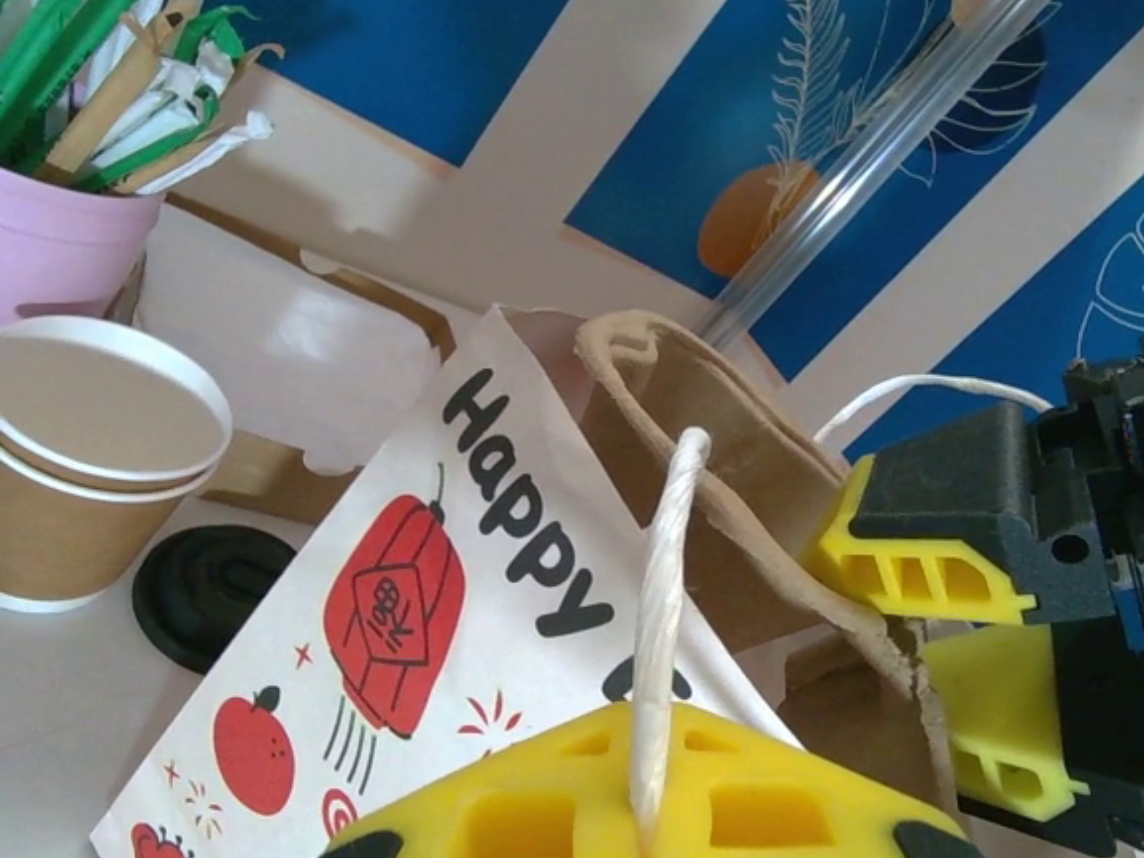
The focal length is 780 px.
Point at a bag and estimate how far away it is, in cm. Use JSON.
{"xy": [861, 704], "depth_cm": 18.9}
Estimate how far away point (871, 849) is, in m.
0.06
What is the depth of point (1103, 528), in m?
0.15
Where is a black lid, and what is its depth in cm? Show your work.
Pixel: (205, 575)
Endpoints: (155, 644), (243, 527)
Span in the image = √((243 − 155)² + (644 − 527)²) = 146 px
True span ≈ 7.3 cm
Distance = focal length × true span ÷ span in the image = 780 × 7.3 ÷ 146 = 39.0 cm
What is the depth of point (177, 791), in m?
0.24
